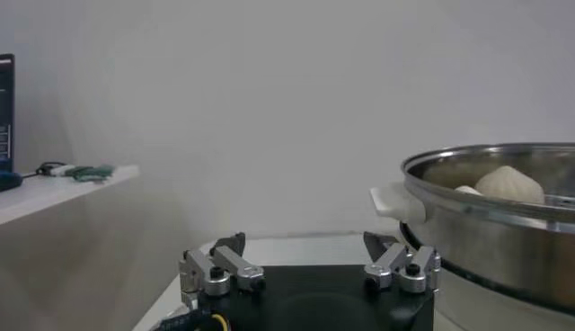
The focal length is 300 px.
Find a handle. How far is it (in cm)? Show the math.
Location: (398, 206)
Opposite edges: (374, 203), (422, 203)
Apparent span = 422 − 374 = 48 px
Actual span ≈ 4.7 cm
Depth = focal length × actual span ÷ apparent span = 300 × 4.7 ÷ 48 = 29.4 cm
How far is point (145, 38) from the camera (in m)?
0.64
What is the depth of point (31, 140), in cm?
71.5
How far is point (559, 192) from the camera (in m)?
0.38
